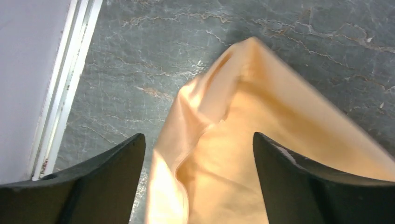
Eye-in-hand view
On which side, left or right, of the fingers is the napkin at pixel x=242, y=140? right
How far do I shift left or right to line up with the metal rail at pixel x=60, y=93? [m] left: 0.218 m
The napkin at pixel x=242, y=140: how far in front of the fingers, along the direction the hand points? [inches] 2.6 in
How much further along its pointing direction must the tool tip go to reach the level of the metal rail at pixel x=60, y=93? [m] 0.145 m
